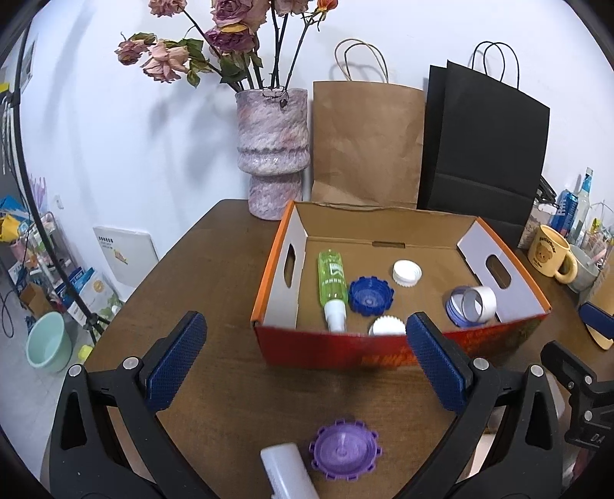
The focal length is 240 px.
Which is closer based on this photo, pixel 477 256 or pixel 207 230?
pixel 477 256

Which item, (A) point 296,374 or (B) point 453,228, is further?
(B) point 453,228

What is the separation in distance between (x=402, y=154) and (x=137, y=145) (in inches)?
26.31

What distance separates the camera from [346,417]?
0.16 metres

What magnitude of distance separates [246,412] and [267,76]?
0.53 m

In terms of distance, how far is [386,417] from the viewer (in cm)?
15.6

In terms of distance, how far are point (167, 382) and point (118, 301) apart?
137.5 cm

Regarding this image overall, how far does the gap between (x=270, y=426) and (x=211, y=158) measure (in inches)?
20.95

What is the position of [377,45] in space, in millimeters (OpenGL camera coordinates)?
(134, 372, -314)

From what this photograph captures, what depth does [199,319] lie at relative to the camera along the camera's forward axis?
99 millimetres

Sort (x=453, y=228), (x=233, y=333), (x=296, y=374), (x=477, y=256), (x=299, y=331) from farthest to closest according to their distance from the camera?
(x=453, y=228) > (x=477, y=256) > (x=233, y=333) > (x=296, y=374) > (x=299, y=331)

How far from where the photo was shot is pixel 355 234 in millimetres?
372

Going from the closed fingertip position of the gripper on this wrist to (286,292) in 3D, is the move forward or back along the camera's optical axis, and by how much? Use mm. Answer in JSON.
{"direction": "forward", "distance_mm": 110}

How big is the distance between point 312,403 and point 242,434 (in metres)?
0.07

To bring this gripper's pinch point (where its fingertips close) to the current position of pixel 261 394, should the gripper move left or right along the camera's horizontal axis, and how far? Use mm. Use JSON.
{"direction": "left", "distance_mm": 39}

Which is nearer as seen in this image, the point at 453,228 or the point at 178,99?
the point at 453,228

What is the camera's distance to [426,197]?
0.37m

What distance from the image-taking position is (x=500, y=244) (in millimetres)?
265

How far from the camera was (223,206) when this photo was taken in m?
0.49

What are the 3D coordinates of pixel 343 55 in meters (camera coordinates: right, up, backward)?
(0.070, 0.352, -0.335)

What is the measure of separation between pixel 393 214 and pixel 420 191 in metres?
0.11

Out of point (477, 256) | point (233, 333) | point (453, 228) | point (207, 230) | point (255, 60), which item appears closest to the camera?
point (233, 333)

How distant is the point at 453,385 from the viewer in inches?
2.22

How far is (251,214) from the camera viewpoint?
0.46 metres

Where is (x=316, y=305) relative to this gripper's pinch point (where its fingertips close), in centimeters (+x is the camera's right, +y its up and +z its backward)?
(1.3, -3.7, -13.7)

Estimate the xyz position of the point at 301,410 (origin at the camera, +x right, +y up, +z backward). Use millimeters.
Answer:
(-4, -144, -167)

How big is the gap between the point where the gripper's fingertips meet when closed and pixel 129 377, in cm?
9.8
